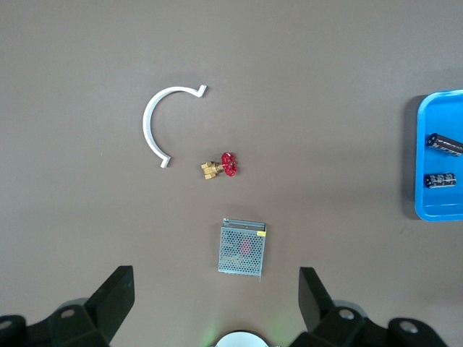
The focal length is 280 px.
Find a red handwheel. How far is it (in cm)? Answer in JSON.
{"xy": [228, 163], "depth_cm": 58.6}
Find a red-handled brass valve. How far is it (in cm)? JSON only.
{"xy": [211, 168], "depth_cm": 60.8}
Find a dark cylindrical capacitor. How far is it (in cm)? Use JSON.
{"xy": [436, 141], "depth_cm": 54.9}
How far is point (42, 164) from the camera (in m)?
0.666
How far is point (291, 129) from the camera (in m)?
0.600
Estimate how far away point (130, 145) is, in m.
0.639
